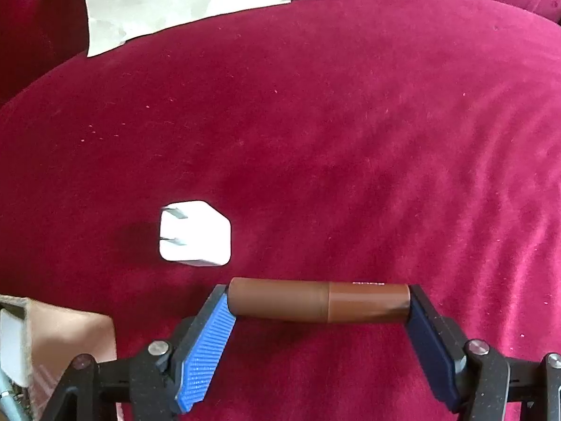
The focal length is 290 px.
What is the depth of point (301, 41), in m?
0.200
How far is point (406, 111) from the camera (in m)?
0.174
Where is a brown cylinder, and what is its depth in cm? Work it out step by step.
Position in the image: (320, 301)
Edge pixels: (317, 323), (318, 281)
Apparent span = sqrt((318 - 317)**2 + (323 - 281)**2) = 42 px
Actual span ~ 1.6 cm
Distance from the camera = focal length * actual span / apparent span = 290 * 1.6 / 42 = 11.0 cm
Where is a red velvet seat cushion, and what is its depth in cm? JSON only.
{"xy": [419, 145], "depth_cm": 16.5}
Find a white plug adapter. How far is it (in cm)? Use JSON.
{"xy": [196, 234], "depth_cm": 12.1}
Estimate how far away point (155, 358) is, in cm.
6.3
